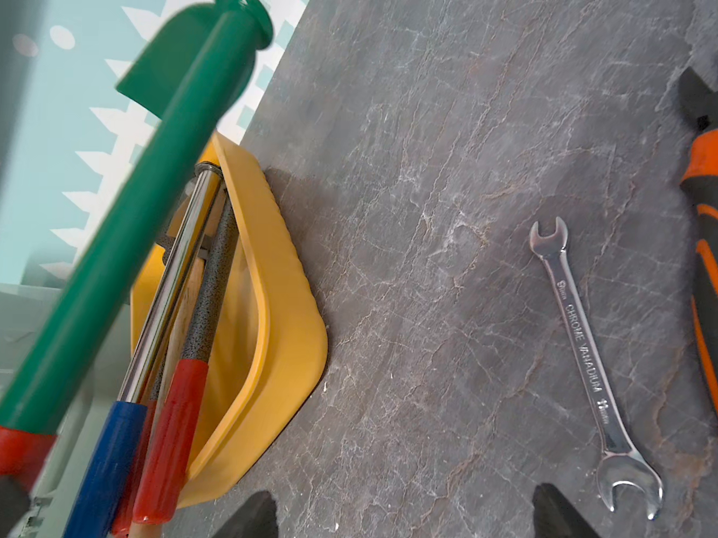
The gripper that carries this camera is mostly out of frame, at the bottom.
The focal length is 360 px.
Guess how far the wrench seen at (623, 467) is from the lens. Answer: Roughly 15.6 cm.
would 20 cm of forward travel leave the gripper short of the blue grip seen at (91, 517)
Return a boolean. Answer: False
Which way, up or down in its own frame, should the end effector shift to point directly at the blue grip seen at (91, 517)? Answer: Down.
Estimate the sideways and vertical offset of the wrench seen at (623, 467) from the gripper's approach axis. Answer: Right by 9.5 cm, then down by 3.8 cm.
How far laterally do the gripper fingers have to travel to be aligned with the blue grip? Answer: Left by 22.8 cm.
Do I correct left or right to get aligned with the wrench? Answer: Right.
